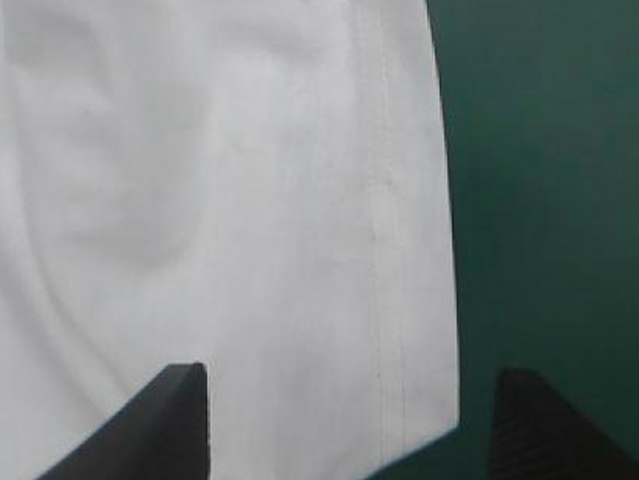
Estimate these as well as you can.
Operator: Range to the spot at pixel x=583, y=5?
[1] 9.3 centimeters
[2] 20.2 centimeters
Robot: 2
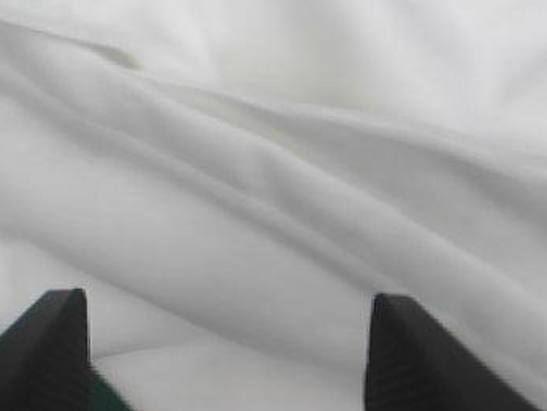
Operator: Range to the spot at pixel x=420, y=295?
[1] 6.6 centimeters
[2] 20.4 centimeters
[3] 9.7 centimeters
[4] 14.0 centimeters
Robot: 2
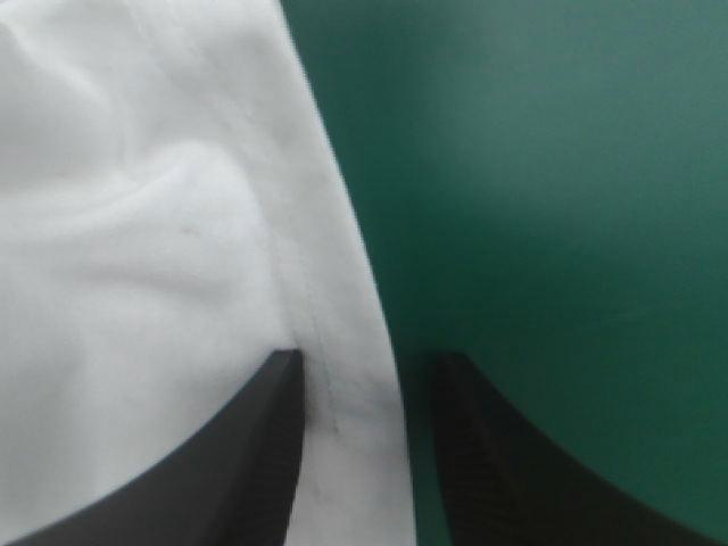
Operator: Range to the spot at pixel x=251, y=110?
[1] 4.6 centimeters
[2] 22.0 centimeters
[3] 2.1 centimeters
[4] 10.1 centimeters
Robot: 4
